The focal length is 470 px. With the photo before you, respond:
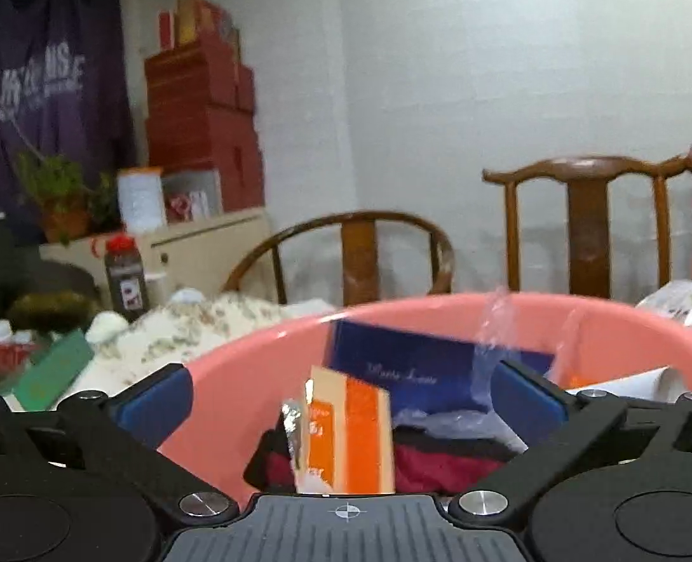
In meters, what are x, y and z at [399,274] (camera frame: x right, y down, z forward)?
(0.174, -0.020, 1.541)

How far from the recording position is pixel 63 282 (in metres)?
0.95

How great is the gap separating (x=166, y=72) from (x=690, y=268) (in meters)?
1.79

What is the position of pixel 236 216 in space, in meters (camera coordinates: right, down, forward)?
(-0.338, -0.195, 1.427)

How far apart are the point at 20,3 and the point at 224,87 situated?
82.3cm

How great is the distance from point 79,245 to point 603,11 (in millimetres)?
1695

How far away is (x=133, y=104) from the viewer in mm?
1671

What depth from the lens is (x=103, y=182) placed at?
121.9 cm

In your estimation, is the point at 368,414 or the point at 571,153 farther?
the point at 571,153

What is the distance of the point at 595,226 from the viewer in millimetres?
1016

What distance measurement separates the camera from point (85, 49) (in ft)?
4.62

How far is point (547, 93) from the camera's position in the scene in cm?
128.5

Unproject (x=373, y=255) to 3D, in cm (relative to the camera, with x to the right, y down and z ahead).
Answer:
(8.7, -8.0, 150.8)

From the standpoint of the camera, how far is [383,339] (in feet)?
1.02

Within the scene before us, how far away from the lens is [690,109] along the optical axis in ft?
3.83

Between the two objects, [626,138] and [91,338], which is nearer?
[91,338]

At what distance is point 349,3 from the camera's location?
1436 millimetres

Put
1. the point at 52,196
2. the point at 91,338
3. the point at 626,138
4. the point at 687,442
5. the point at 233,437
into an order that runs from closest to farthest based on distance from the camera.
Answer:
the point at 687,442, the point at 233,437, the point at 91,338, the point at 52,196, the point at 626,138

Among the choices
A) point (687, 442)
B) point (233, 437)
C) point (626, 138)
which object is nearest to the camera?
point (687, 442)

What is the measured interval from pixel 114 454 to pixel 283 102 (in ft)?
5.50

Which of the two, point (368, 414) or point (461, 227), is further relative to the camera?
point (461, 227)

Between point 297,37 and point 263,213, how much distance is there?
2.124 ft

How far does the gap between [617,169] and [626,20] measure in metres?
0.65
